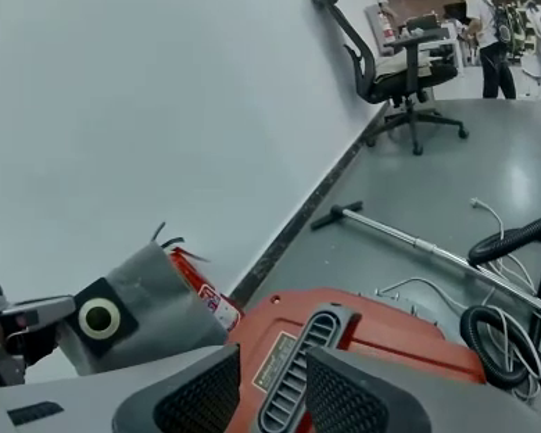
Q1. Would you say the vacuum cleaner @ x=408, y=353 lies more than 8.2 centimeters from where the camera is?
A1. yes

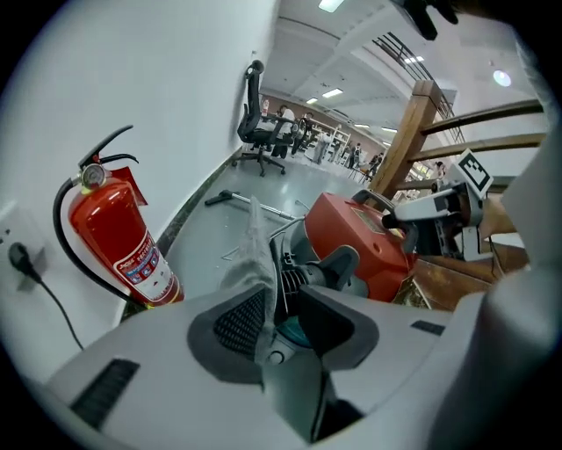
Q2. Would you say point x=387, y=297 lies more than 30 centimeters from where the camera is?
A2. no

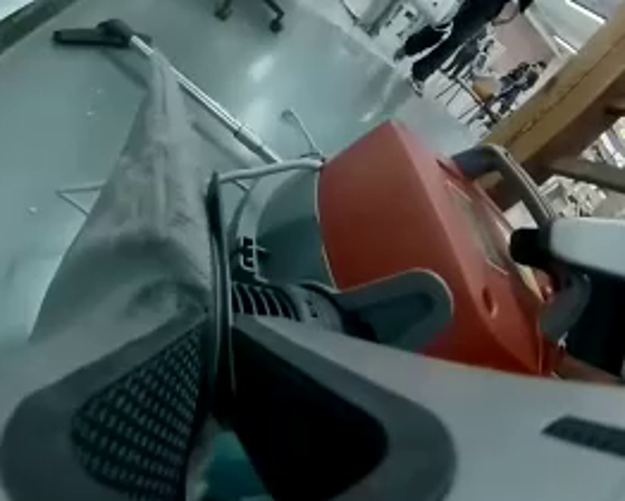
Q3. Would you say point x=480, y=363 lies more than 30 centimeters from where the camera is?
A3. no

